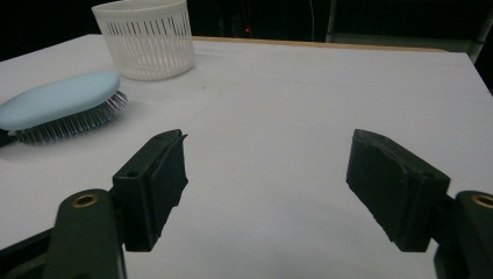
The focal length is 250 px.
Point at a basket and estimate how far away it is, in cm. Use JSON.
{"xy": [144, 26], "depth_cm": 31.2}
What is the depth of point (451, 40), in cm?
136.5
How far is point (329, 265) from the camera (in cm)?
13.6
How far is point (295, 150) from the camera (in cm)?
21.5
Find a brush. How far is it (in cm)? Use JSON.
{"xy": [68, 107], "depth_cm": 23.8}
